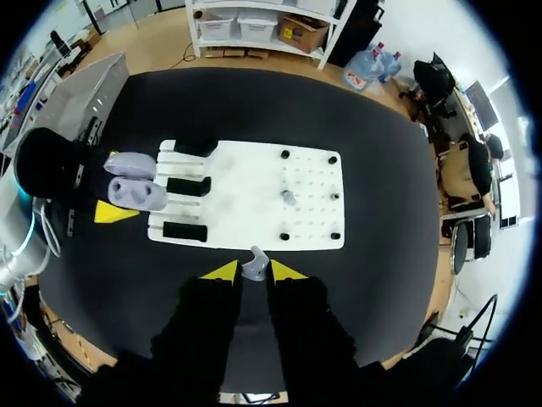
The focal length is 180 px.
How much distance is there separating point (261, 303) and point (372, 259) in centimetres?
20.2

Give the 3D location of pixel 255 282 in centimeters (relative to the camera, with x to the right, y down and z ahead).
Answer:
(-0.7, 12.2, 23.7)

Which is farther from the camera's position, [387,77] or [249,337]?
[387,77]

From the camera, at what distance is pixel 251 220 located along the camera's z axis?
0.800 feet

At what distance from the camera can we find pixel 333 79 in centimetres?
127.5

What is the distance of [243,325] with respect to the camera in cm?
22.3

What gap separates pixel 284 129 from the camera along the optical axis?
0.283 metres

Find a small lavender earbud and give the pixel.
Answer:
[254,263]

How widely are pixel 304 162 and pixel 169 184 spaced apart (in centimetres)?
19.8

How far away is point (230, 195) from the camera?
247 mm

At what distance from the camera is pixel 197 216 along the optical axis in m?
0.237

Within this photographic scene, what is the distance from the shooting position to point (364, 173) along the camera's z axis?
28.4 cm

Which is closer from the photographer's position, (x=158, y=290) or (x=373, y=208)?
(x=158, y=290)

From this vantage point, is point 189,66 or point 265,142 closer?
point 265,142

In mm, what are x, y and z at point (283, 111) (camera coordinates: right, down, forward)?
(41, -152, 290)

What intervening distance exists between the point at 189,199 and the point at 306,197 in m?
0.169

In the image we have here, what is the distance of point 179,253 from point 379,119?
479 millimetres

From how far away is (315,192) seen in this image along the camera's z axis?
0.262 m
